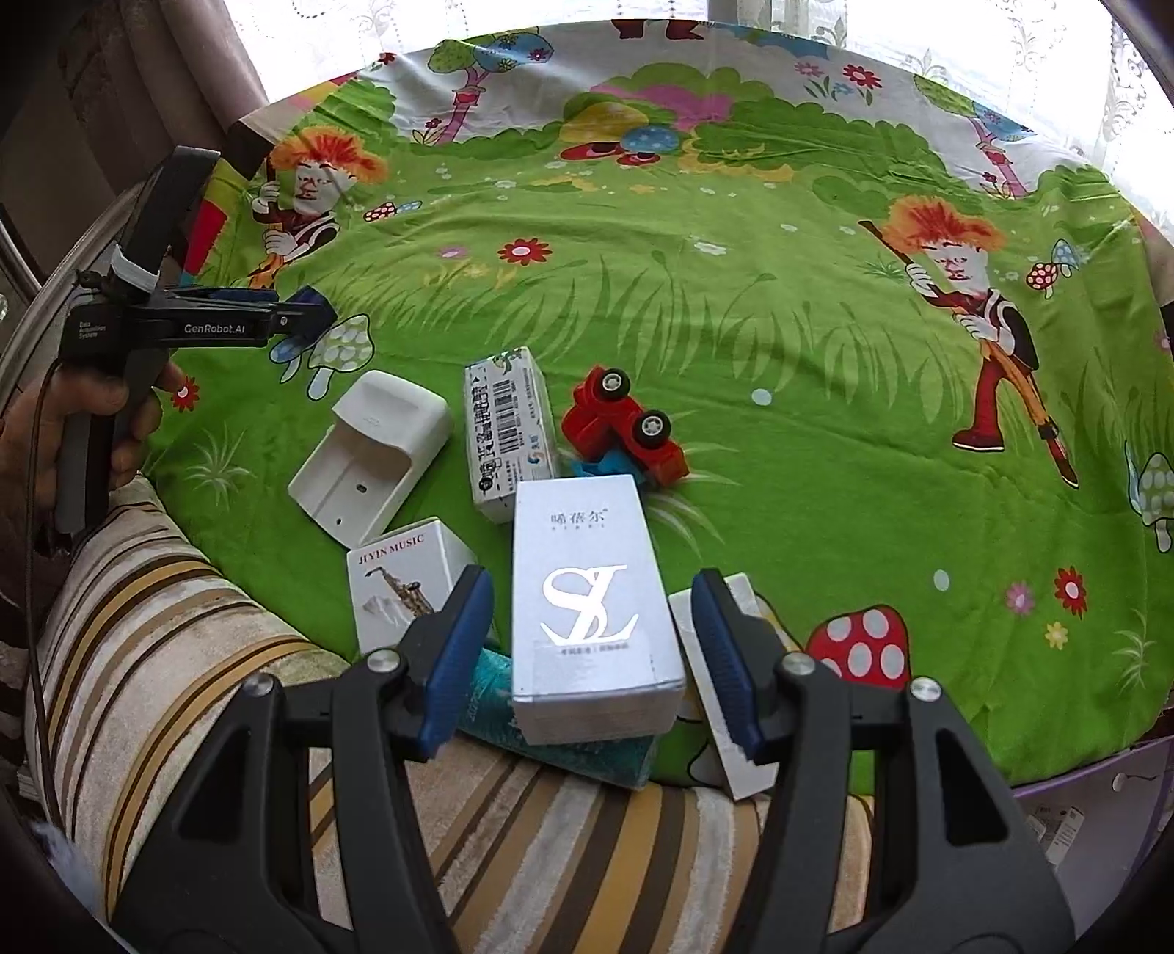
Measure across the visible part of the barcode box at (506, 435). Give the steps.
Actual span ≈ 3.7 cm
Endpoints: (466, 439), (553, 431)
Apparent span = sqrt((553 - 466)^2 + (439 - 431)^2) = 87 px
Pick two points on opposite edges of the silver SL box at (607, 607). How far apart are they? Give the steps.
Actual span ≈ 4.1 cm
Endpoints: (513, 614), (667, 604)
Apparent span = sqrt((667 - 513)^2 + (614 - 604)^2) = 154 px
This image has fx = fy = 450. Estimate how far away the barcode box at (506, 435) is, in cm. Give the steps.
Depth = focal length * actual span / apparent span = 450 * 3.7 / 87 = 19.1 cm
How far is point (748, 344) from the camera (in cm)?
22.3
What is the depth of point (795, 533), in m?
0.173
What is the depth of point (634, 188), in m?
0.328
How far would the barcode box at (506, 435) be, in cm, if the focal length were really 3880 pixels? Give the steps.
Depth = focal length * actual span / apparent span = 3880 * 3.7 / 87 = 165.0 cm
